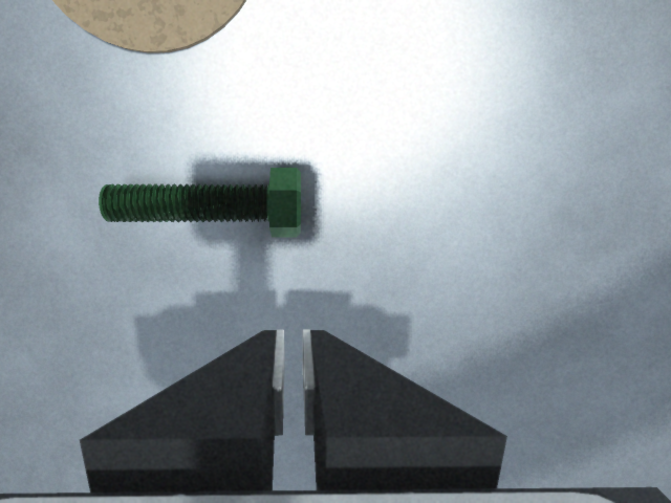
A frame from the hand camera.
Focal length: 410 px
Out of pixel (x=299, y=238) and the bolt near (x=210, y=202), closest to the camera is the bolt near (x=210, y=202).
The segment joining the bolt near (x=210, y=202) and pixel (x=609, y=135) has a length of 168 mm.
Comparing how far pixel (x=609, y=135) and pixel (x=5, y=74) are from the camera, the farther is pixel (x=609, y=135).
